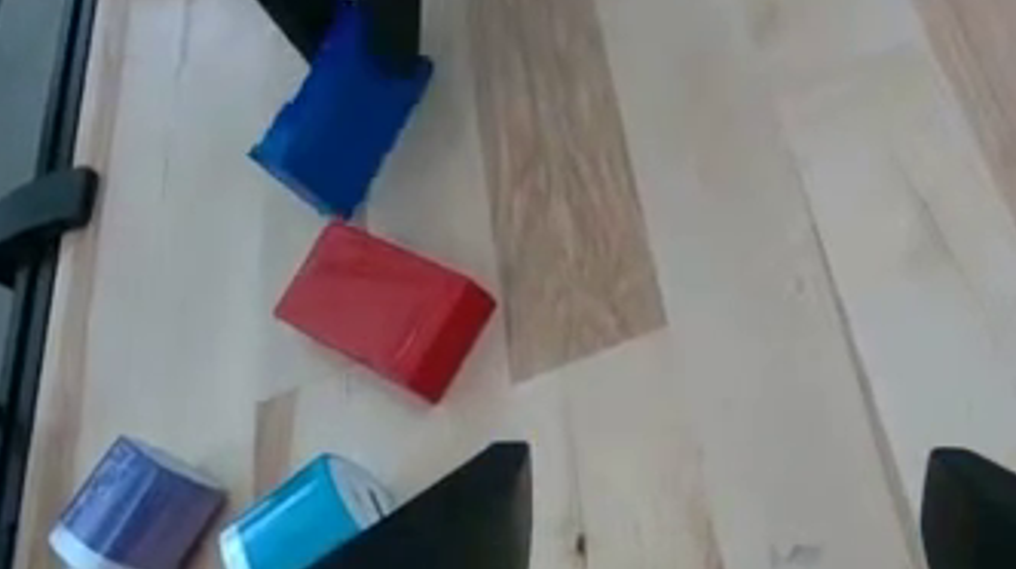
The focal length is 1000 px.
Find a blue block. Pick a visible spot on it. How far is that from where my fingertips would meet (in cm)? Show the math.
Where the fingertips would meet: at (735, 487), depth ≈ 10.9 cm
Blue block: at (325, 142), depth ≈ 30.6 cm
Ahead = object depth - fingertip depth = 30.6 - 10.9 = 19.7 cm
Right of the fingertips ≈ -10.6 cm
Down from the fingertips ≈ -7.2 cm
Distance = √(ahead² + right² + down²) = √(19.7² + (-10.6)² + (-7.2)²) = 23.5 cm
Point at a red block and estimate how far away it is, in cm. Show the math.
Pixel: (374, 298)
Edges: (357, 359), (413, 254)
Span in pixels = √((413 - 357)² + (359 - 254)²) = 119 px
Real span ≈ 3.3 cm
Depth = focal length · real span / span in pixels = 1000 · 3.3 / 119 = 27.7 cm
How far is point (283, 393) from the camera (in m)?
0.30
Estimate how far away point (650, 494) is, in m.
0.24
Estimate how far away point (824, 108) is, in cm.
26.7
